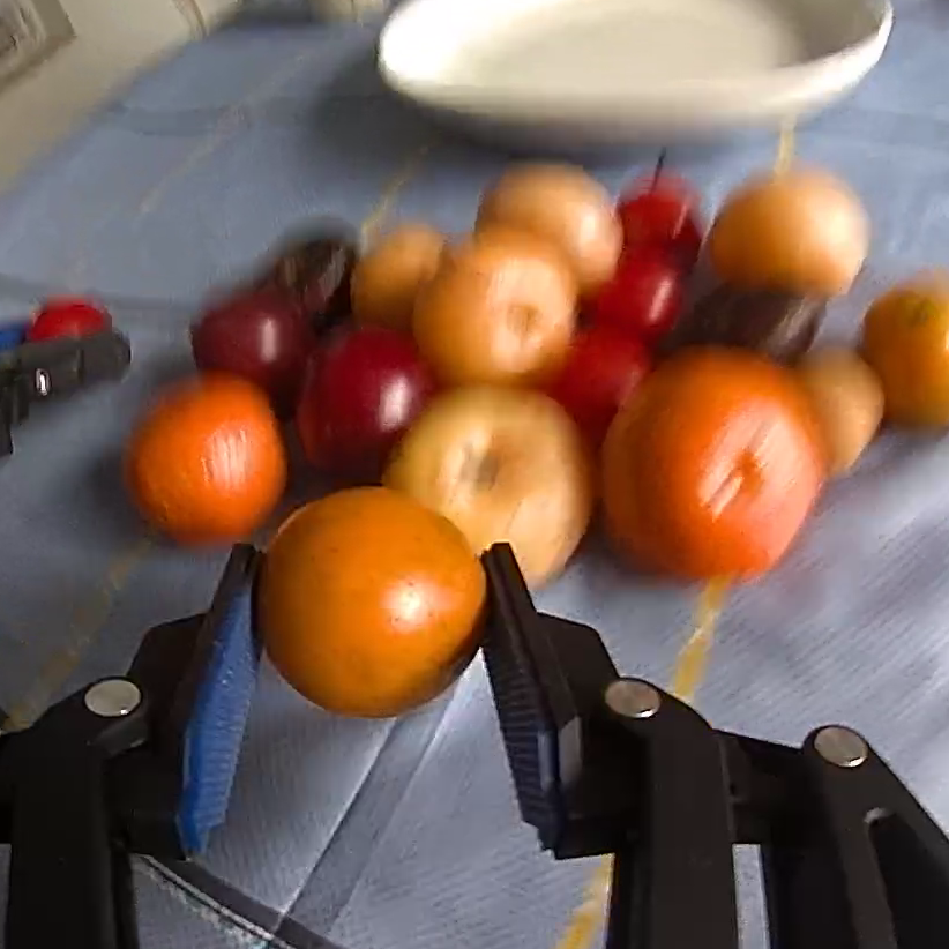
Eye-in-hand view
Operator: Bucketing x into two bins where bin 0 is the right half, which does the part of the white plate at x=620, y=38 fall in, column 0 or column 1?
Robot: column 0
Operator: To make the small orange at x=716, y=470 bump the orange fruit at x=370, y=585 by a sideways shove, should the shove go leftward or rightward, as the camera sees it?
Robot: leftward
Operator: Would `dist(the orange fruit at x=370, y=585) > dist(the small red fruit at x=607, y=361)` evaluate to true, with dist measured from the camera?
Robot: no
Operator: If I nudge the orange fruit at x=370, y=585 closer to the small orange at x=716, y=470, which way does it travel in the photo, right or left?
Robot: right
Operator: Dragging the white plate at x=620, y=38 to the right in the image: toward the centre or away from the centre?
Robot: away from the centre
